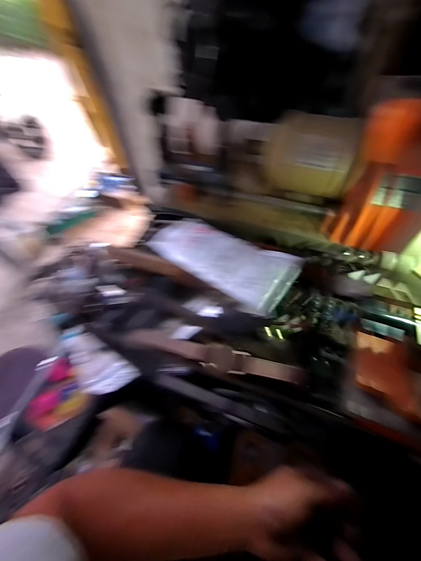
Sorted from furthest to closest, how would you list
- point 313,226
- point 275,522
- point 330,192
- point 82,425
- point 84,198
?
point 84,198 > point 82,425 > point 313,226 > point 330,192 > point 275,522

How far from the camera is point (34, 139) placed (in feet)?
6.400

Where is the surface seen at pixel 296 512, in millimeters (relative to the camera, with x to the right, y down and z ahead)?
(91, 245, 259)

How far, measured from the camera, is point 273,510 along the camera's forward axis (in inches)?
10.35

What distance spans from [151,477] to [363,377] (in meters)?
0.267

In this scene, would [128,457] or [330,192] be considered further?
[128,457]

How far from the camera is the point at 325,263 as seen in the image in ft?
1.179

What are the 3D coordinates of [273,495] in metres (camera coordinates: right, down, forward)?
(0.070, 0.239, 0.272)

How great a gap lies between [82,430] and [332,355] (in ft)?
1.827

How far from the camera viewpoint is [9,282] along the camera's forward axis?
156.5 centimetres

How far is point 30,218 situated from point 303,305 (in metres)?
2.095

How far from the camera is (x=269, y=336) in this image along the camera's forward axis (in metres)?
0.314

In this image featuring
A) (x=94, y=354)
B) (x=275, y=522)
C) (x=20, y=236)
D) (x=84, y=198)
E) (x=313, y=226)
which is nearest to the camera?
(x=275, y=522)

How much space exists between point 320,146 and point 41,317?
142.8 cm

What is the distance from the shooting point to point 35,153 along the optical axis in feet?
6.773

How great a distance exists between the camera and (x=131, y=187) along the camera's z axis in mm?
1695

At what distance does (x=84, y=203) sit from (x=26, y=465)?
4.787ft

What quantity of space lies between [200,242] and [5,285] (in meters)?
1.768

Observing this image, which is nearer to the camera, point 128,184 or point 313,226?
point 313,226

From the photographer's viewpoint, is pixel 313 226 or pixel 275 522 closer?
pixel 275 522

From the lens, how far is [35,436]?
2.472 ft

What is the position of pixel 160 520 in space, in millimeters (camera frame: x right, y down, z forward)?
(-55, 263, 268)

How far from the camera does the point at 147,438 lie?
581 mm
